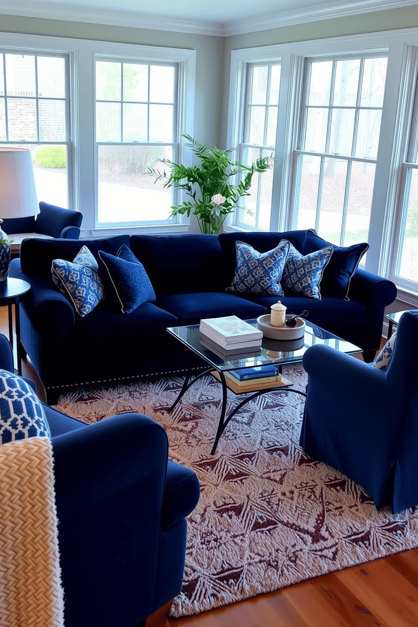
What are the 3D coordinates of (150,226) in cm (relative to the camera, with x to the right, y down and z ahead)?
(-65, -98, 676)

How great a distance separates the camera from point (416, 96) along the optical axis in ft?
14.9

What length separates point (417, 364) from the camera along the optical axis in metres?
2.40

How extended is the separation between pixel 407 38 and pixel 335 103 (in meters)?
0.99

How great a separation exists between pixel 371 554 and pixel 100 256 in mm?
2328

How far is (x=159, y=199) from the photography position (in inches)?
269

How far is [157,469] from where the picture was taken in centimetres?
177

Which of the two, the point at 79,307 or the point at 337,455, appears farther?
the point at 79,307

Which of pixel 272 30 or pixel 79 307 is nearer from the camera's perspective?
pixel 79 307

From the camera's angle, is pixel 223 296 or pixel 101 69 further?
pixel 101 69

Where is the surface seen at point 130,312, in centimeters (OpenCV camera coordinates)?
(-49, 0, 377)

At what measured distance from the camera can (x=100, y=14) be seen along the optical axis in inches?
231

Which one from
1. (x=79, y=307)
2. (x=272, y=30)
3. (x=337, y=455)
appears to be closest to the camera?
(x=337, y=455)

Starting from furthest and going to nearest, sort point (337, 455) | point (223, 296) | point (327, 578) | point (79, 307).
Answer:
point (223, 296) > point (79, 307) > point (337, 455) > point (327, 578)

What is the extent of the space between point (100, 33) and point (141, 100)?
78 cm

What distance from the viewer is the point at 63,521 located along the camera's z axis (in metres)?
1.57

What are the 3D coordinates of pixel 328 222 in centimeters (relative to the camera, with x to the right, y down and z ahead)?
(111, -84, 557)

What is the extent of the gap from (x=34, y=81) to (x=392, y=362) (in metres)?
4.85

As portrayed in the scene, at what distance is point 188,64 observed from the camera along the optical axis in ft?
21.2

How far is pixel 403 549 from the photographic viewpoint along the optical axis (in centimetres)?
248

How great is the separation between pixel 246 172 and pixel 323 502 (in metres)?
4.54

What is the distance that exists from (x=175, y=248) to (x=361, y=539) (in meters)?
2.53

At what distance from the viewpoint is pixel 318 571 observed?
233 cm
